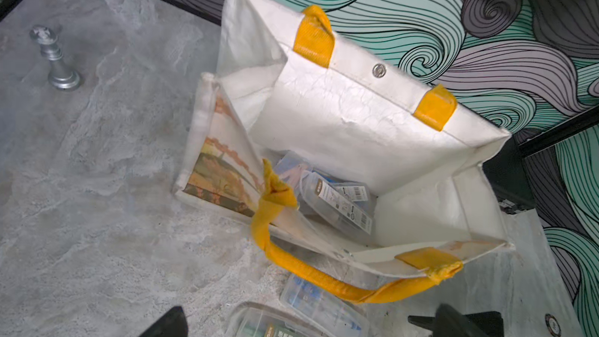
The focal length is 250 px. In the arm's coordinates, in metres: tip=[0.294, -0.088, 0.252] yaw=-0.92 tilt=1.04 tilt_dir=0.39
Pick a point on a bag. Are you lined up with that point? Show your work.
Bag: pixel (298, 93)
Where the gripper would land, going straight down: (225, 320)
Error right in the image ~ 0.026 m
Error up in the image ~ 0.199 m
Image right, in the arm's axes = (cos(yaw), sin(yaw)) = (cos(-0.92), sin(-0.92)) = (0.606, -0.796)
Image up, in the arm's axes = (-sin(yaw), cos(yaw)) = (0.796, 0.606)
Move = error right * image right + error up * image up = 0.026 * (0.606, -0.796) + 0.199 * (0.796, 0.606) = (0.174, 0.100) m
Goal = tip + move = (0.294, -0.088) + (0.174, 0.100) = (0.468, 0.012) m
Length of the move = sqrt(0.174**2 + 0.100**2) = 0.201 m
Lined up (within 0.02 m)? 0.201 >= 0.02, so no
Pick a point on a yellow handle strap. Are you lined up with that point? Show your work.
Yellow handle strap: pixel (313, 45)
Where the gripper would land, going straight down: (225, 320)
Error right in the image ~ 0.025 m
Error up in the image ~ 0.221 m
Image right, in the arm's axes = (cos(yaw), sin(yaw)) = (cos(-0.92), sin(-0.92)) = (0.606, -0.796)
Image up, in the arm's axes = (-sin(yaw), cos(yaw)) = (0.796, 0.606)
Move = error right * image right + error up * image up = 0.025 * (0.606, -0.796) + 0.221 * (0.796, 0.606) = (0.191, 0.114) m
Goal = tip + move = (0.294, -0.088) + (0.191, 0.114) = (0.485, 0.026) m
Length of the move = sqrt(0.191**2 + 0.114**2) = 0.222 m
Lined up (within 0.02 m)? 0.222 >= 0.02, so no
